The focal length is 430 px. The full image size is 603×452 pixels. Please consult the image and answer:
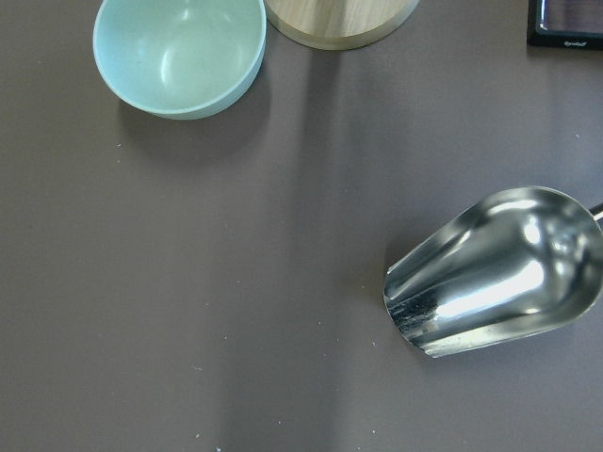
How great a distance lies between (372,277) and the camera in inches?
13.38

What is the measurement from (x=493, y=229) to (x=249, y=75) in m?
0.213

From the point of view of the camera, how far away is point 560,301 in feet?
0.952

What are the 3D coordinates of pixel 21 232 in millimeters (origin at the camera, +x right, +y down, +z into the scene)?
(-243, 7, 375)

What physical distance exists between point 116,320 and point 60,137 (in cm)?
17.1

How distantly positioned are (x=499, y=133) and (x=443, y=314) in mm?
153

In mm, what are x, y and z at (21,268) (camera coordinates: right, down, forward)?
(-240, 38, 370)

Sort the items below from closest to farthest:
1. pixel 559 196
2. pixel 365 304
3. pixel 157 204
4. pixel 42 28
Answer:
pixel 559 196 < pixel 365 304 < pixel 157 204 < pixel 42 28

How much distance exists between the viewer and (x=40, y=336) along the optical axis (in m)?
0.360

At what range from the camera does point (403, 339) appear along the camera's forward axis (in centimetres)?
33.1

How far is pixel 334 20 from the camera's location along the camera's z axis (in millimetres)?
365

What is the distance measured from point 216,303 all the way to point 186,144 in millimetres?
138

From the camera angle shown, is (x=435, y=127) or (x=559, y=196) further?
(x=435, y=127)

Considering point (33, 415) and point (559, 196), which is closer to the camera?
point (559, 196)

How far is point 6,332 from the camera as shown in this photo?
0.363 m

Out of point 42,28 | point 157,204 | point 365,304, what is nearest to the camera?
point 365,304

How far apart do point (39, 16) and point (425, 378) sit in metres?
0.468

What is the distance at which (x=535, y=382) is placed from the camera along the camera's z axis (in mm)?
317

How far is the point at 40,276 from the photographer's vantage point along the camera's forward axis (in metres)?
0.367

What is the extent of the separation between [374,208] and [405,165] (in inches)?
1.71

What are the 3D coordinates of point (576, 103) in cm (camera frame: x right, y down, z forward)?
(21.8, -9.6, 34.3)

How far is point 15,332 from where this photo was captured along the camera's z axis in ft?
1.189

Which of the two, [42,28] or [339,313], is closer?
[339,313]
